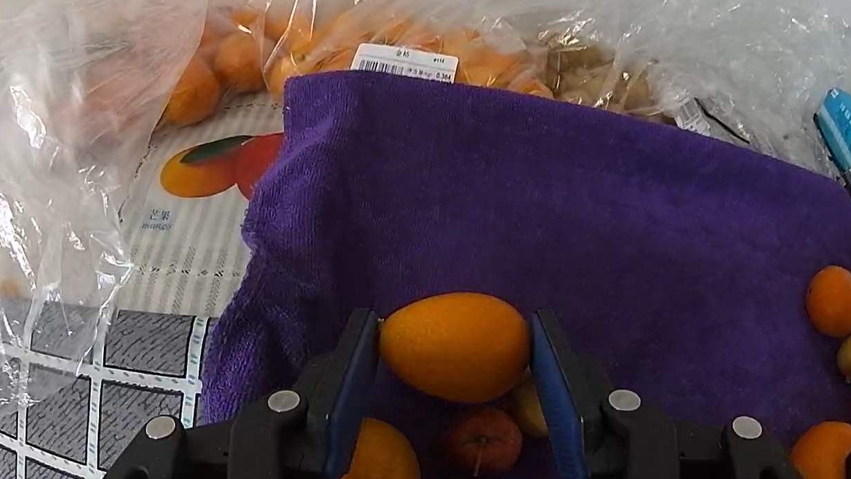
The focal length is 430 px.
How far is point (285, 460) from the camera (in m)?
0.062
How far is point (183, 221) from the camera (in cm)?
16.7
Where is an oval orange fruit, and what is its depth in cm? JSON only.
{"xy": [461, 347], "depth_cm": 10.4}
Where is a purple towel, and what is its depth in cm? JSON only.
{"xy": [673, 250], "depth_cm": 18.7}
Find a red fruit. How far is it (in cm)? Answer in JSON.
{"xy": [484, 441], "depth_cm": 10.8}
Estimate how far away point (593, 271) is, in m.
0.173
